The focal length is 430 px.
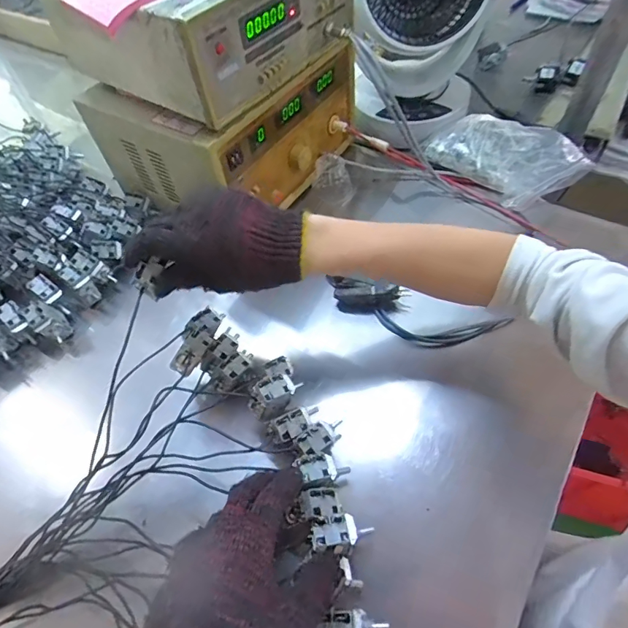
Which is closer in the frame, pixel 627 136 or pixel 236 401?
pixel 236 401

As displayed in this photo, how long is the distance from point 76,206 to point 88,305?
164 millimetres

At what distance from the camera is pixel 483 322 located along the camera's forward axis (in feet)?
1.66

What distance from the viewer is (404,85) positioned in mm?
734

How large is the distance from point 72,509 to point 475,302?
42.1 cm

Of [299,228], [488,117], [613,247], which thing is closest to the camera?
[299,228]

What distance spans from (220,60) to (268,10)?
3.16 inches

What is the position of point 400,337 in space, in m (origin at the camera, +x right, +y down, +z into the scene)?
(0.102, 0.027, 0.509)

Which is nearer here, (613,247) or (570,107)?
(613,247)

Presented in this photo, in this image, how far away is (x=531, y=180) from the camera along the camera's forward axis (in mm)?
624

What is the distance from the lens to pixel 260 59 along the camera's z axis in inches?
18.67

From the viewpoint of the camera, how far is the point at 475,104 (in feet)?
2.38

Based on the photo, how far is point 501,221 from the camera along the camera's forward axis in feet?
2.04

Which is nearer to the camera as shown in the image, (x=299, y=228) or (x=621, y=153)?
(x=299, y=228)

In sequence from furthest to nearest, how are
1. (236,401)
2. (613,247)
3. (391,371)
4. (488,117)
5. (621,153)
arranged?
(621,153) > (488,117) > (613,247) > (391,371) > (236,401)

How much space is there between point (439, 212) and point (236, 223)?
0.38 meters

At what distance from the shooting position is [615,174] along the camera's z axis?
0.80 meters

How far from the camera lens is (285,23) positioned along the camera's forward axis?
18.93 inches

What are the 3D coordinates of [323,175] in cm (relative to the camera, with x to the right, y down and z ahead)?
(1.4, -21.3, 66.4)

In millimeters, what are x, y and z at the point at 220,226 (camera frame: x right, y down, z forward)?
(-81, -76, 373)

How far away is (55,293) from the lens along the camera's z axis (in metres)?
0.55

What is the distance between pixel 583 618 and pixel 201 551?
31.9 cm

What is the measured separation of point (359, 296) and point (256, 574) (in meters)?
0.32
